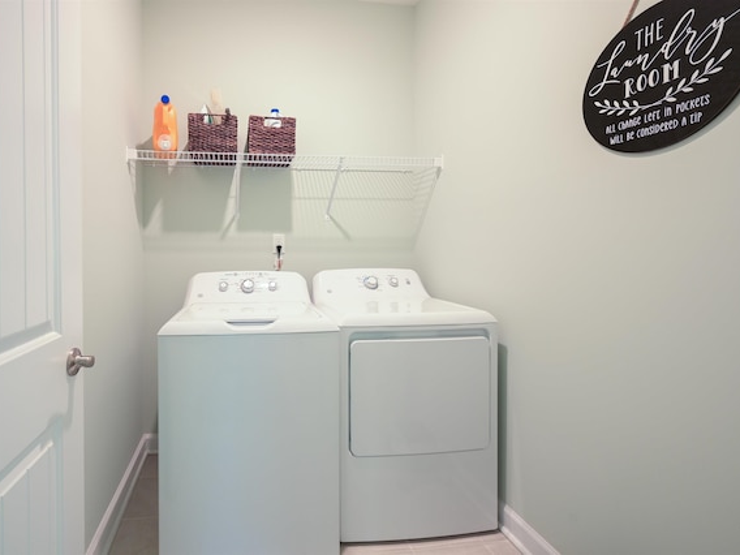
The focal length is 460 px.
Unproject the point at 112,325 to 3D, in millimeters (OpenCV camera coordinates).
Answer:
(-1061, 196, 1873)

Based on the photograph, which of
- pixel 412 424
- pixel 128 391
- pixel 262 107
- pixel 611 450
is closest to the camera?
pixel 611 450

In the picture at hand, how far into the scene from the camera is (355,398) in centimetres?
175

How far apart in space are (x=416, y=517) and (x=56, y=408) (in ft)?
4.56

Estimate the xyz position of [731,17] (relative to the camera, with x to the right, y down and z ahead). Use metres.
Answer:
(0.79, -0.57, 1.02)

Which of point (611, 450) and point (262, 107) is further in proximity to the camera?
point (262, 107)

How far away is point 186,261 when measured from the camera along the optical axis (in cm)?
253

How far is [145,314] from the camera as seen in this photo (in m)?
2.49

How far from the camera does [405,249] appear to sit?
2829mm

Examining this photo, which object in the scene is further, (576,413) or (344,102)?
(344,102)

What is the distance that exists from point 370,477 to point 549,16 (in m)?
1.79

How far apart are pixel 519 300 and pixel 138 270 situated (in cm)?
186

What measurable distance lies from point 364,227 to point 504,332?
1.16 meters

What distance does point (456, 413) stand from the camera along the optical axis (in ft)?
5.95

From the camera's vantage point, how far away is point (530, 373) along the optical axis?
174 cm

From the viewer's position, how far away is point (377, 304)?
2.19 m

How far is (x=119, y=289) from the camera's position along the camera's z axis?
197 centimetres

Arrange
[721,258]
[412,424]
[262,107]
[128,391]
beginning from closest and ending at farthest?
1. [721,258]
2. [412,424]
3. [128,391]
4. [262,107]

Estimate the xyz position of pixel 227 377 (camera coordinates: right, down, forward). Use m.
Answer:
(-0.51, 0.35, 1.62)

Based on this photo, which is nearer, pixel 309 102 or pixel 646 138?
pixel 646 138

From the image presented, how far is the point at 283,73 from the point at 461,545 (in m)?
2.49

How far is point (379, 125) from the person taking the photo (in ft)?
9.06

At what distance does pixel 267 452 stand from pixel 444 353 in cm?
76
